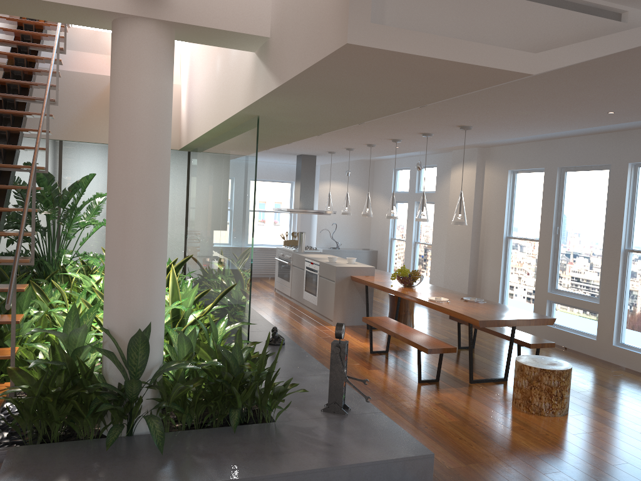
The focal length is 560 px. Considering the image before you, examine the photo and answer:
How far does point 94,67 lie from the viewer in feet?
22.1

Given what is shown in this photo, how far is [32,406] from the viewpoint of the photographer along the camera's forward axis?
2.82 m

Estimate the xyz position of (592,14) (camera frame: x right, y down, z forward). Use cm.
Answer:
(132, -109, 269)

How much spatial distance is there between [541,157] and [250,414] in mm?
5909

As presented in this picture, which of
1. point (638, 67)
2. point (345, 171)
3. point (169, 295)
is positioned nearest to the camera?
point (638, 67)

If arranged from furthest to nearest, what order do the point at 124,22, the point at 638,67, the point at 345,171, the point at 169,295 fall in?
the point at 345,171 → the point at 169,295 → the point at 638,67 → the point at 124,22

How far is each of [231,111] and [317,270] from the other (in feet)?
15.0

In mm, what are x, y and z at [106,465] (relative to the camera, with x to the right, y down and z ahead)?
(-1020, 1071, 2641)

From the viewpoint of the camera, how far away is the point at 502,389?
5.29 metres

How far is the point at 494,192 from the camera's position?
8.59m

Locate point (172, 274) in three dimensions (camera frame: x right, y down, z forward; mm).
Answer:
(-1107, 255, 4152)

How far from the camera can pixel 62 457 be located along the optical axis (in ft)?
8.85

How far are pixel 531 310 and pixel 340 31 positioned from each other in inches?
263

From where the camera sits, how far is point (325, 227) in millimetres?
12184

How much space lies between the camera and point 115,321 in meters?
2.97

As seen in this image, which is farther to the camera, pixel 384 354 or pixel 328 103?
pixel 384 354

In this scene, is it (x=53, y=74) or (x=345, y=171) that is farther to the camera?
(x=345, y=171)

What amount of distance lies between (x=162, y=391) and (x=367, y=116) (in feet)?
6.98

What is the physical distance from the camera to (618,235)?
21.2ft

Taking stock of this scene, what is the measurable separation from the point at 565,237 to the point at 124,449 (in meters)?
6.28

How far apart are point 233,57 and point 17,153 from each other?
7.28 ft

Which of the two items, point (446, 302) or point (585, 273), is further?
point (585, 273)

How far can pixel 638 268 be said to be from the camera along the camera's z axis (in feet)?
20.7
